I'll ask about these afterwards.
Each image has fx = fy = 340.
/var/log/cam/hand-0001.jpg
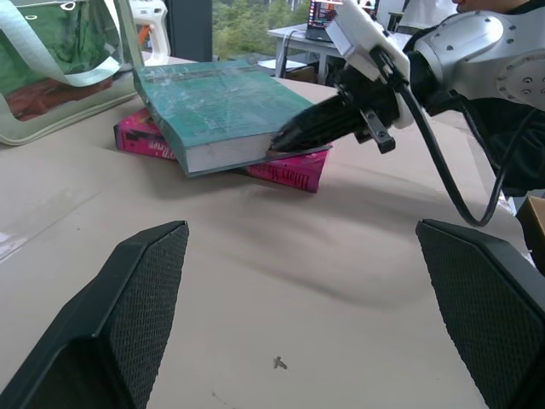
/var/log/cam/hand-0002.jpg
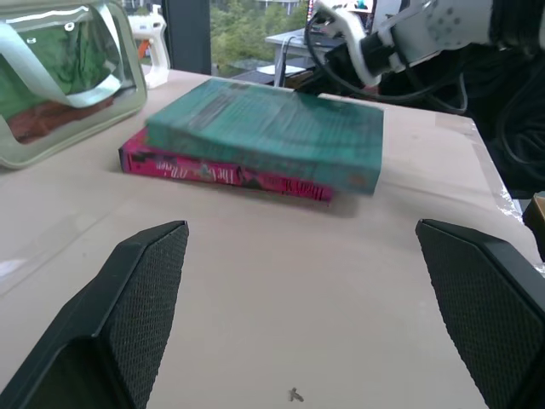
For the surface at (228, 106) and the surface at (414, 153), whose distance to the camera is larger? The surface at (414, 153) is deeper.
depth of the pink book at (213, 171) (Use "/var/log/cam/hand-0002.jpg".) Somewhere near 13.9 in.
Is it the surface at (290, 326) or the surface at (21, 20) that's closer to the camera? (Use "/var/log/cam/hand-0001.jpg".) Should be the surface at (290, 326).
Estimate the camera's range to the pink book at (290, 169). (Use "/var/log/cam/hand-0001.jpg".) Approximately 13.3 in.
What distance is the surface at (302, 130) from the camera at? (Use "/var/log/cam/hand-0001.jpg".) Its depth is about 12.0 in.
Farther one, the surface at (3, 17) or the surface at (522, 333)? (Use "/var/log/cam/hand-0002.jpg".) I'd go with the surface at (3, 17).
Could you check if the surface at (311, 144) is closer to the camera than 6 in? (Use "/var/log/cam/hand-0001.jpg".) no
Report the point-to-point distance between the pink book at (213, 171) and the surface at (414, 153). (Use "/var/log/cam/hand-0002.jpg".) 11.3 in
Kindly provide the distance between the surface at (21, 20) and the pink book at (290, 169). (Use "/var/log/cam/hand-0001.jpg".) Somewhere around 12.0 in.
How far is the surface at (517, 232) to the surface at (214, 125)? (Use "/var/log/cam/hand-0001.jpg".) Best guess: 12.1 in.
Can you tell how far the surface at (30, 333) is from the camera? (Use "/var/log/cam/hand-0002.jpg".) I'd estimate 8.0 in.
